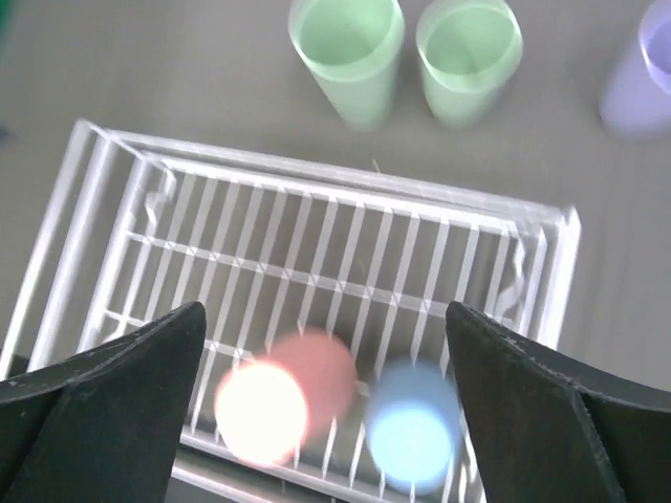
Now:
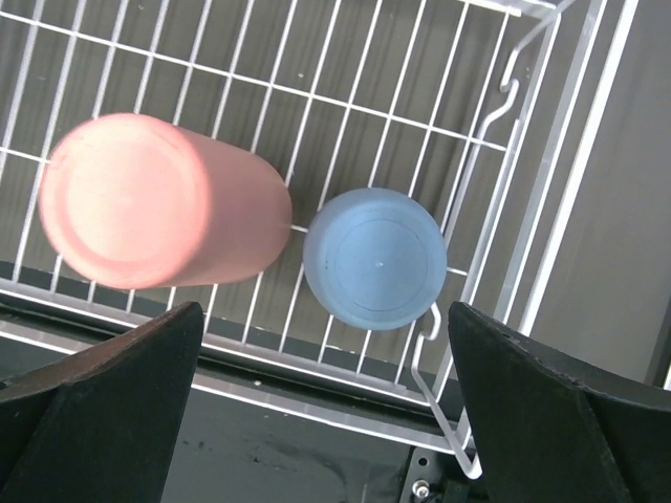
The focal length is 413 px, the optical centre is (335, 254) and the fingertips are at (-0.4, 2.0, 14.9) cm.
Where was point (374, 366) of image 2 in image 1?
[424, 500]
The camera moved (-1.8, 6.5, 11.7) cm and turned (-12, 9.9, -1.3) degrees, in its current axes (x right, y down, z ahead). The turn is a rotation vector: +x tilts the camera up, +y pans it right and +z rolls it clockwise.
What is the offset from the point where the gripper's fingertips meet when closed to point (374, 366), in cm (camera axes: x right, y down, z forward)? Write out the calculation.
Match in image 1: (424, 500)
Lens distortion: too large to triangulate
Estimated depth: about 31.7 cm
Right of the camera = (x - centre x) * depth / focal length = (374 - 335) * 31.7 / 413 = 3.0 cm
Down from the camera = (y - centre y) * depth / focal length = (366 - 254) * 31.7 / 413 = 8.6 cm
From the fingertips = (right, down, depth) - fingertips = (3.0, 8.6, 31.7) - (-0.4, 2.0, 14.9) = (3.4, 6.6, 16.8) cm
If I closed now, would that point be between the fingertips? no
